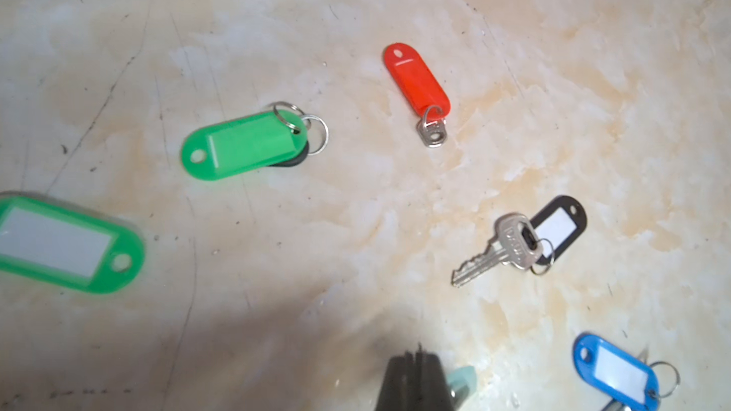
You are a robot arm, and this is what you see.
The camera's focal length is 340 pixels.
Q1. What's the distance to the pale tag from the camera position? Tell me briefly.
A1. It's 14.6 cm away.

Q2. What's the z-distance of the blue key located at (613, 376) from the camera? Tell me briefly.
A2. Somewhere near 16.5 cm.

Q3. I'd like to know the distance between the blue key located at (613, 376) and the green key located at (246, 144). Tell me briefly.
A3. About 19.8 cm.

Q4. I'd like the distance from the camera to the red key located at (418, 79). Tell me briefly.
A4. The red key located at (418, 79) sits about 18.5 cm away.

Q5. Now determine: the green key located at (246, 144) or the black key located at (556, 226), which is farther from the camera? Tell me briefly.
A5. The farther one is the black key.

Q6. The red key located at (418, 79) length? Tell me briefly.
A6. 5.8 cm or so.

